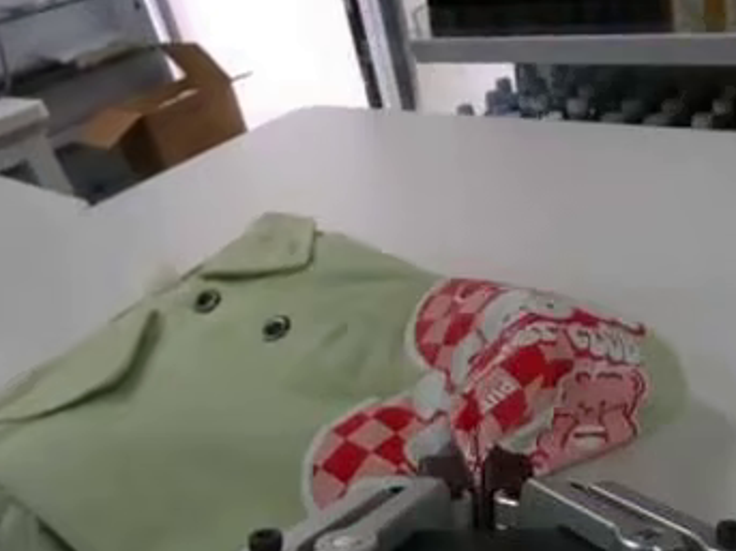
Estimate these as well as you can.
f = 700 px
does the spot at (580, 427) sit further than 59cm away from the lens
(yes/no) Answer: No
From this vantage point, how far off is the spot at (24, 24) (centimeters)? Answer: 256.5
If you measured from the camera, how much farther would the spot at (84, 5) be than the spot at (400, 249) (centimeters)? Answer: 224.5
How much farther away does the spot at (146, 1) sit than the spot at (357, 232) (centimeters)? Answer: 225.7
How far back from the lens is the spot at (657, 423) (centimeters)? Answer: 25.1
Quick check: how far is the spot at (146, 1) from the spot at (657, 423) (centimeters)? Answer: 282.0
